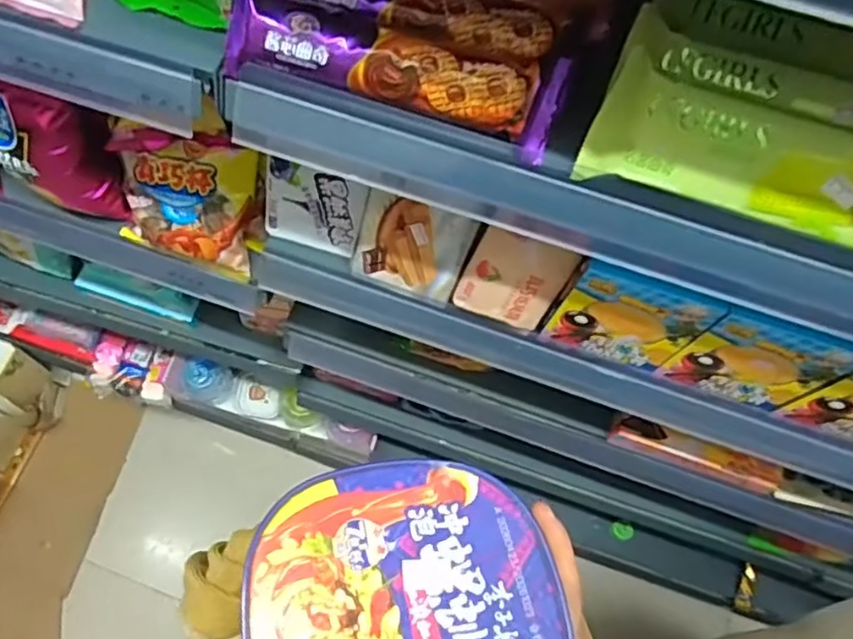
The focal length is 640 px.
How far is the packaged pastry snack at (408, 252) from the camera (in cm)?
60.2
